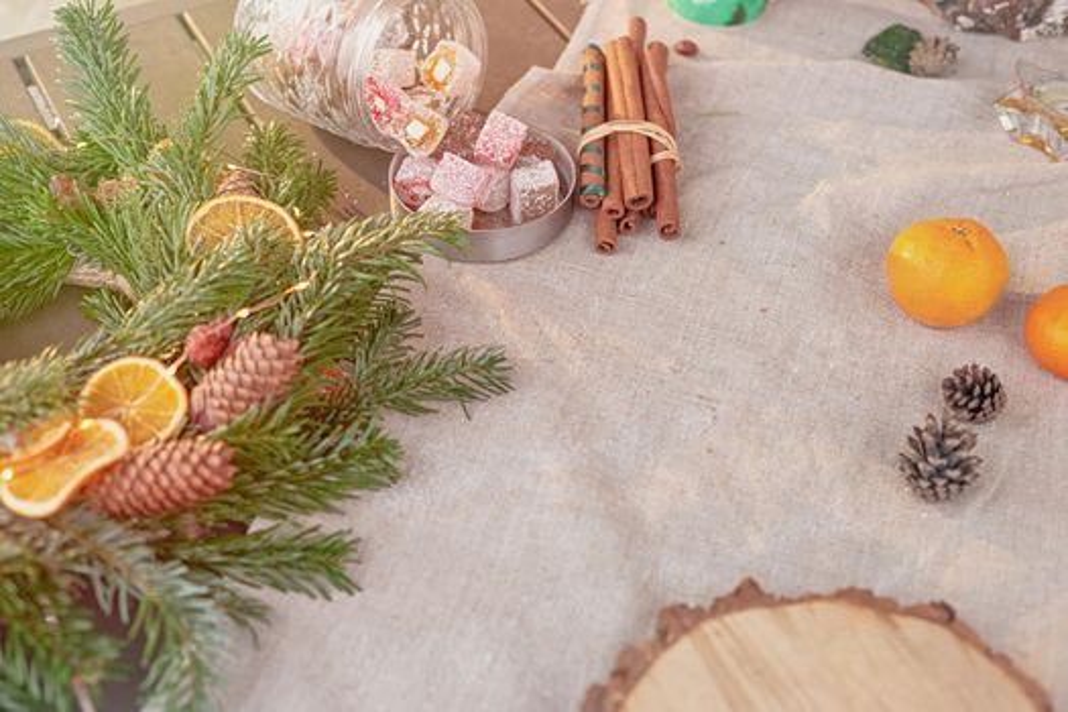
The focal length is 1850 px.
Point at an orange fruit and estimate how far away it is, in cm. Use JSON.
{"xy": [946, 271], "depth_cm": 92.1}
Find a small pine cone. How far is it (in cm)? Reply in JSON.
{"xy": [165, 479], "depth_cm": 78.2}
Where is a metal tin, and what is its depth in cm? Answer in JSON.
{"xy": [515, 234], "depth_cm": 97.1}
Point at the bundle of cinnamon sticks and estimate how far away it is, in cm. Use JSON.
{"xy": [629, 139], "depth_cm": 101.8}
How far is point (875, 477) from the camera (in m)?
0.879
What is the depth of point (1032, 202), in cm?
101.9
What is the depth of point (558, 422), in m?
0.897
